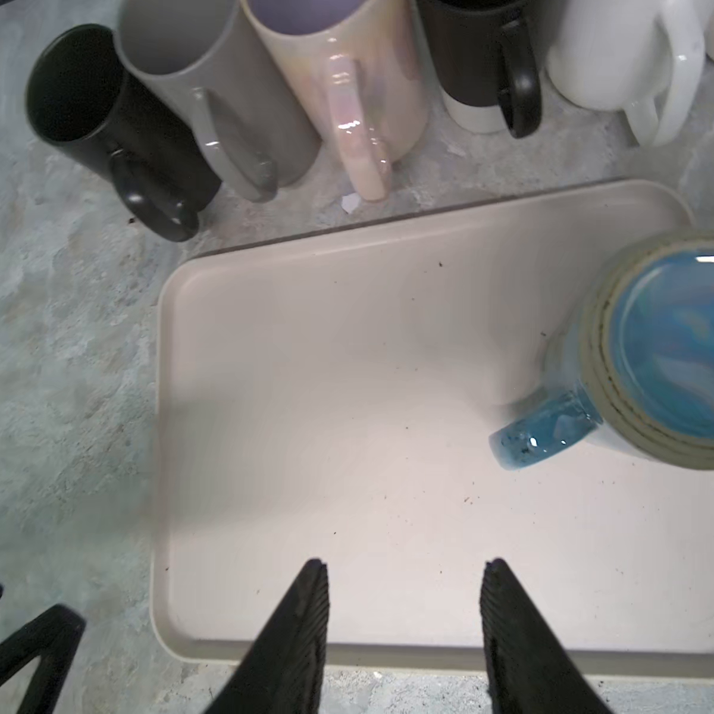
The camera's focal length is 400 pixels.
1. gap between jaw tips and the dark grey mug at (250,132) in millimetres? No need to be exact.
270
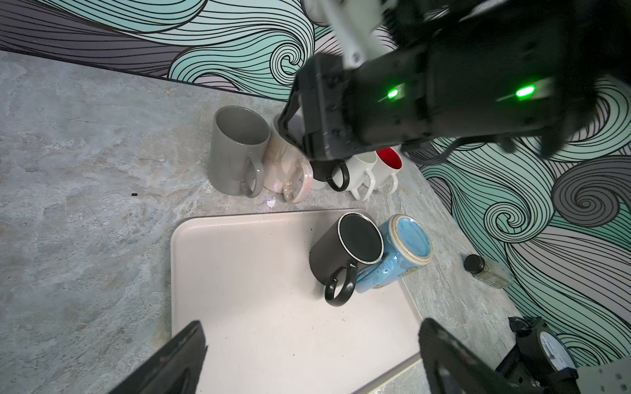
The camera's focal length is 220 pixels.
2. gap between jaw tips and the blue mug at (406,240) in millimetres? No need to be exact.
279
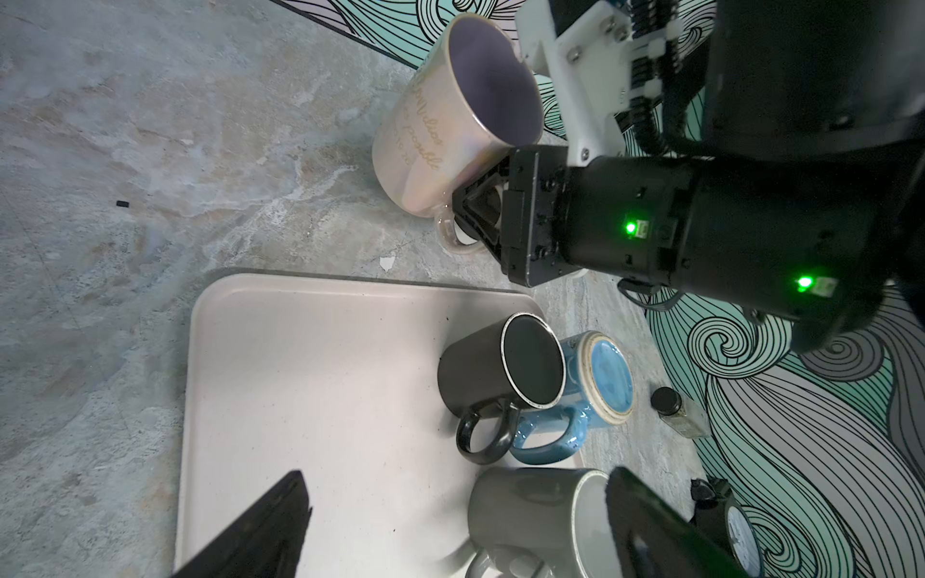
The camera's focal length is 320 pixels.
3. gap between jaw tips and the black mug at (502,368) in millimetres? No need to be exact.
175
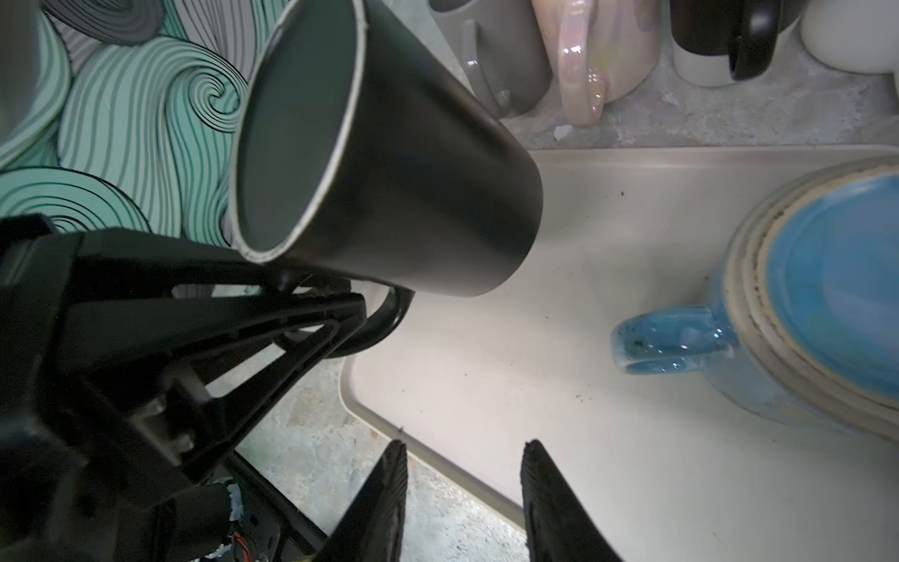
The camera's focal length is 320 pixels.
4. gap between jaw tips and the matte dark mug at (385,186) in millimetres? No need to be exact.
78
